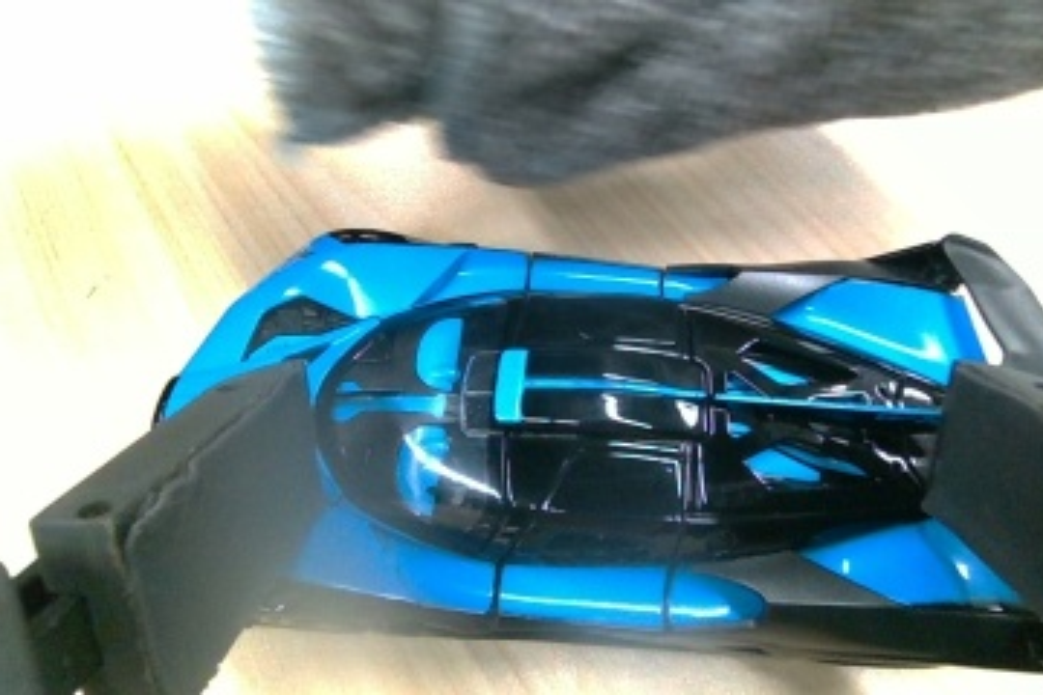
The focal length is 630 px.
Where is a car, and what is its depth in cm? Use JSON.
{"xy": [627, 441], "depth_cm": 9.0}
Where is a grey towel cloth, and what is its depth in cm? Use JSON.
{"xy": [766, 70], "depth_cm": 9.3}
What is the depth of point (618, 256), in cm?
14.5
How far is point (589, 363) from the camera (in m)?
0.094
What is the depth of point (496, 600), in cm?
8.5
